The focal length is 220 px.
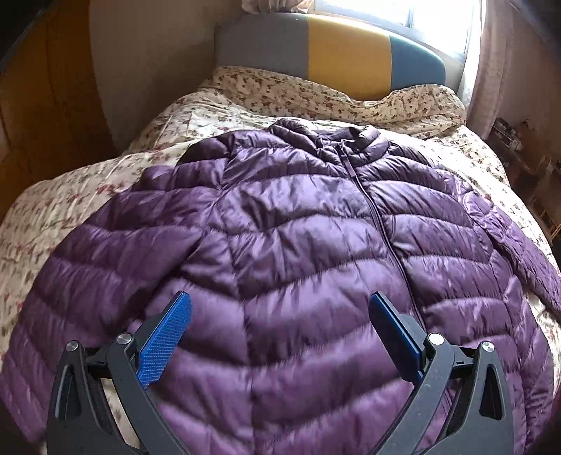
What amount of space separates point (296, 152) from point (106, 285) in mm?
235

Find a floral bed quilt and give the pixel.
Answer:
[87,196]

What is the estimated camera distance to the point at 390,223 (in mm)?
201

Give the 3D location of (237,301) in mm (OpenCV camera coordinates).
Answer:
(-27, 46, 137)

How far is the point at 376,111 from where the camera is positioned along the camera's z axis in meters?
0.713

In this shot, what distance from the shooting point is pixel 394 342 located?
0.249 ft

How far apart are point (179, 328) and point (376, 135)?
1.140 ft

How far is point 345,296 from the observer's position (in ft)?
0.461

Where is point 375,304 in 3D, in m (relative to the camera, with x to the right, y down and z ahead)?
(0.050, 0.037, 0.098)

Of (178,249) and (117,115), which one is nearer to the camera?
(178,249)

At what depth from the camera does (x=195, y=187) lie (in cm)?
19.1

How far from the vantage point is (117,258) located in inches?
5.09

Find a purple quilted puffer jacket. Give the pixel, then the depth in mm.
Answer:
(281,227), 176 mm

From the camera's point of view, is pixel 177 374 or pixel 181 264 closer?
pixel 177 374

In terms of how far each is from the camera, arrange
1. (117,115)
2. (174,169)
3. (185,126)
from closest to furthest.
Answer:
(174,169)
(185,126)
(117,115)

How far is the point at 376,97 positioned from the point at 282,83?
418 millimetres

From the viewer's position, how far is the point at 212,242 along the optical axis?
15.8 centimetres

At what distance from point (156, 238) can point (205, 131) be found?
392 mm

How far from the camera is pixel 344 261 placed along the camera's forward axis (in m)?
0.161
